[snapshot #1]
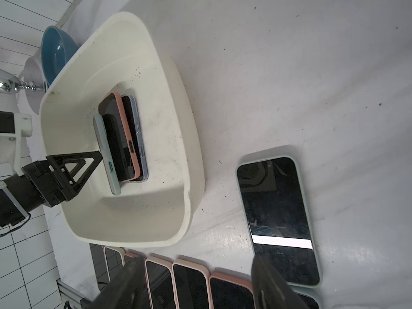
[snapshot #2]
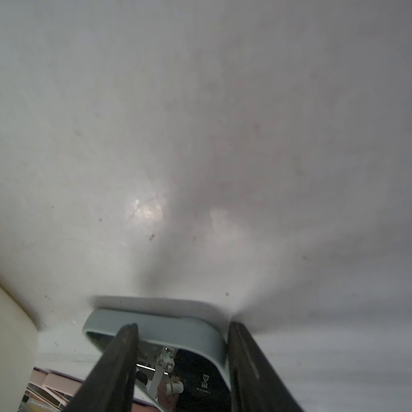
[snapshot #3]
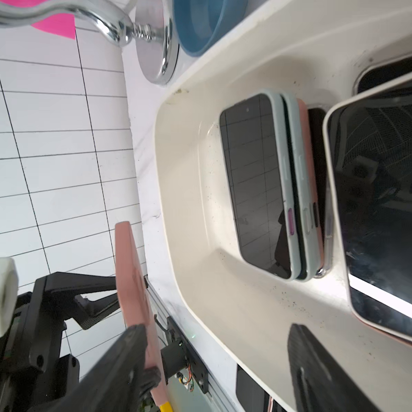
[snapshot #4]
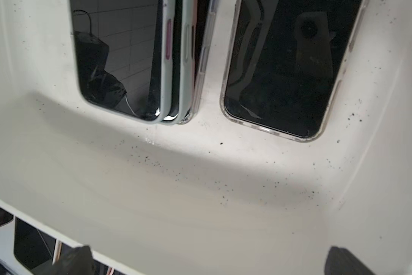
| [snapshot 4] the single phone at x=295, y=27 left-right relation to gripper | Right |
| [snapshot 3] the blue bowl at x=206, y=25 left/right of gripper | Left |
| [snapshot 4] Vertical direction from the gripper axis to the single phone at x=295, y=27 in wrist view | Up |
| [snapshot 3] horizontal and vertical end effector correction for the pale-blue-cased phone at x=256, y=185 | 3.4 centimetres right and 1.0 centimetres up |
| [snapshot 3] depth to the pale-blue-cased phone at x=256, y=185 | 21.2 centimetres |
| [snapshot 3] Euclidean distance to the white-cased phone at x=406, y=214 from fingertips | 12.8 centimetres |
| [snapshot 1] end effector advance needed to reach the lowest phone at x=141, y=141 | 25.0 centimetres |
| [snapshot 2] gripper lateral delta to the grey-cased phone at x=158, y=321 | 1.2 centimetres left |
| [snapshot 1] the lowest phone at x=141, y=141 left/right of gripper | Left |
